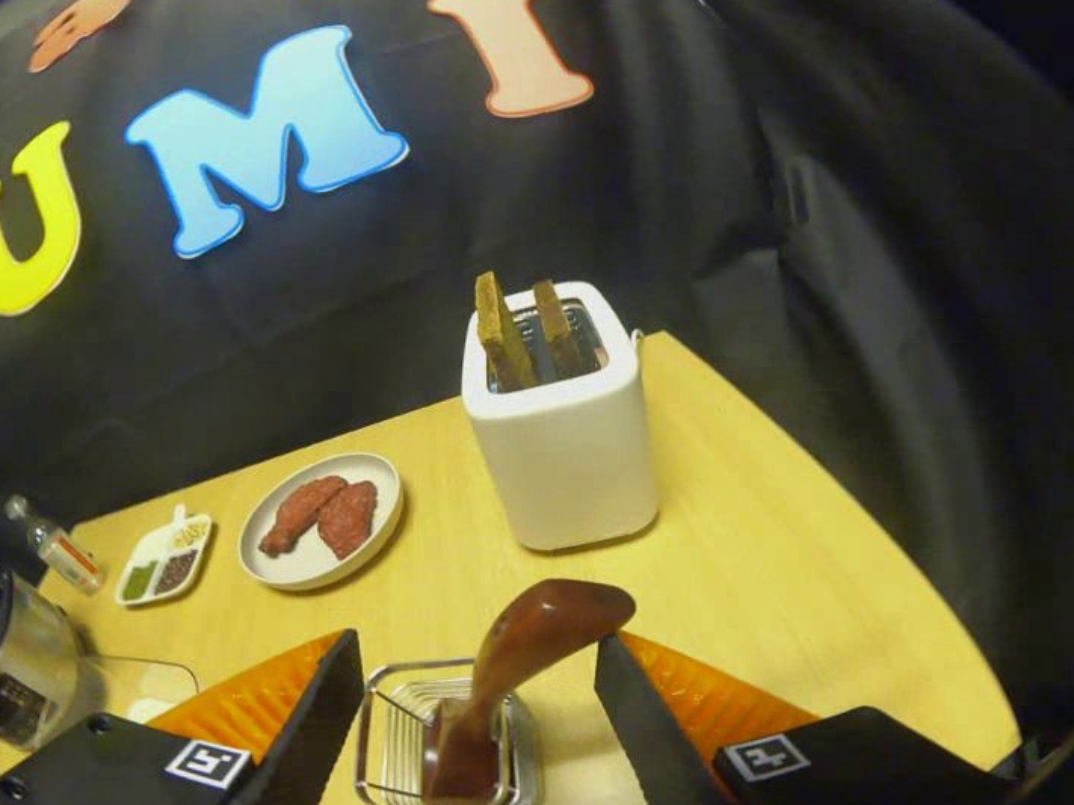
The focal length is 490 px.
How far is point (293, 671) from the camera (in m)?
0.105
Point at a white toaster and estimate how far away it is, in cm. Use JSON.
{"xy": [565, 443], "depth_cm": 28.2}
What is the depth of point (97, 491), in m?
0.717
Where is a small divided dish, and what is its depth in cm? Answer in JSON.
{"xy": [162, 559], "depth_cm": 51.0}
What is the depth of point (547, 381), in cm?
30.4
